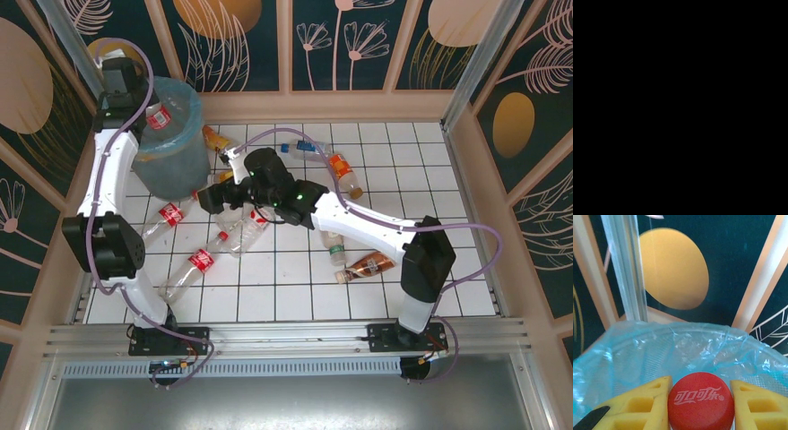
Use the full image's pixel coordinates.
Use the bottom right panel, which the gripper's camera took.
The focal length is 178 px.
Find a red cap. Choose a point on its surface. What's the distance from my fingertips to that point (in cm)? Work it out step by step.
Where the fingertips would meet: pixel (699, 388), depth ≈ 9.4 cm
Red cap: pixel (700, 400), depth ≈ 7.5 cm
Ahead = object depth − fingertip depth = 7.5 − 9.4 = -1.9 cm
Right of the fingertips ≈ 0.0 cm
Down from the fingertips ≈ -0.1 cm
Total distance = √(ahead² + right² + down²) = √((-1.9)² + 0.0² + (-0.1)²) = 1.9 cm
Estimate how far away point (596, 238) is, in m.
0.286
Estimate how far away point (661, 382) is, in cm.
8.5
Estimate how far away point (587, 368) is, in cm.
15.3
